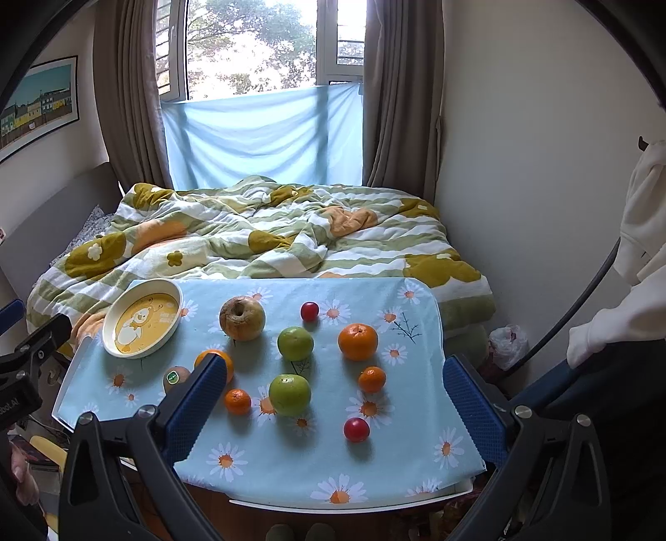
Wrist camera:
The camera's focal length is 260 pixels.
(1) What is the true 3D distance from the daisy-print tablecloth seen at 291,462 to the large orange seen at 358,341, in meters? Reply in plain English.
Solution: The straight-line distance between the daisy-print tablecloth seen at 291,462 and the large orange seen at 358,341 is 0.187 m.
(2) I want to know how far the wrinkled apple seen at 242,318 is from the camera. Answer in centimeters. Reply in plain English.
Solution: The range from the camera to the wrinkled apple seen at 242,318 is 35.9 cm.
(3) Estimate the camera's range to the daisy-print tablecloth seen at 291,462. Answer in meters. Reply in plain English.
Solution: The daisy-print tablecloth seen at 291,462 is at a depth of 0.254 m.
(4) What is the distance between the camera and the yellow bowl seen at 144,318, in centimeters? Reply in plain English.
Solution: From the lens, the yellow bowl seen at 144,318 is about 40.5 cm away.
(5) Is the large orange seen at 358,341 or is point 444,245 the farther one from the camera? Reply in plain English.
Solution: For the large orange seen at 358,341 versus point 444,245, the deeper object is point 444,245.
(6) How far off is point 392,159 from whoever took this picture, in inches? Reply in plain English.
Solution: Along the camera's viewing axis, point 392,159 is 52.3 in out.
